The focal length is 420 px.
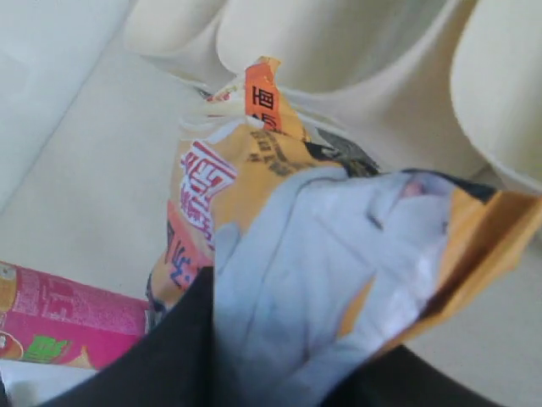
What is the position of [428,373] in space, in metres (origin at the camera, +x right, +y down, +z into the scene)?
(0.026, 0.031, 0.069)

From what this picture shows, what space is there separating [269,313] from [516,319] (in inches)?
9.44

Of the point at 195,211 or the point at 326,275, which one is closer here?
the point at 326,275

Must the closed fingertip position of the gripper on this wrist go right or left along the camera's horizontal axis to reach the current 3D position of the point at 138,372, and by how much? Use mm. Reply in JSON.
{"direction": "left", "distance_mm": 20}

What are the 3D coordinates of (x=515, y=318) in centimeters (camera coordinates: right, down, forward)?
(15.0, 7.9, 25.6)

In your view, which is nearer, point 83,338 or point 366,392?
point 366,392

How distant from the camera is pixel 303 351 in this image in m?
0.073

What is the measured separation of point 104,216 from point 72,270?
0.292 ft

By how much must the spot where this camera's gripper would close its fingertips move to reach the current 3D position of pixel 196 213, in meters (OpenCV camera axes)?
(-0.021, -0.024, 0.004)

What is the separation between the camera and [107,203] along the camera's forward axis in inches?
25.26

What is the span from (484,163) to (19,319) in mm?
347

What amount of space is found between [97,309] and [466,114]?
1.018 ft

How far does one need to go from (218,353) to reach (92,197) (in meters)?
0.656

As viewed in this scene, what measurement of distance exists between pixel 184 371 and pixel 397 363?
0.118 feet

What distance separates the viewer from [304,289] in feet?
0.245

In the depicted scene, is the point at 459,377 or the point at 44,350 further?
the point at 44,350

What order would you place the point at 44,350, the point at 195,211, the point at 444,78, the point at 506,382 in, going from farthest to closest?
the point at 44,350
the point at 506,382
the point at 444,78
the point at 195,211

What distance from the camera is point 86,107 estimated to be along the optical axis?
866mm

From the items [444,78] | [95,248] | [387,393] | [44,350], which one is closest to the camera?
[387,393]

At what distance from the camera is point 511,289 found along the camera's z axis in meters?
0.264

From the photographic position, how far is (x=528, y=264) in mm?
263

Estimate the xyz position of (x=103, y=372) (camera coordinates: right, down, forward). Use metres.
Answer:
(-0.027, 0.030, 0.068)

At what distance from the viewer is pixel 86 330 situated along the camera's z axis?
335 millimetres

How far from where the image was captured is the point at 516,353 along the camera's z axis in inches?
9.80

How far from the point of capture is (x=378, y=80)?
203 mm

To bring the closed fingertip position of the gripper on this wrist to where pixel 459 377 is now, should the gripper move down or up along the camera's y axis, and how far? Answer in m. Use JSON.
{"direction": "down", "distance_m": 0.086}

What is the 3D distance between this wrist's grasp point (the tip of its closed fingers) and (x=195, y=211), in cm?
3.3
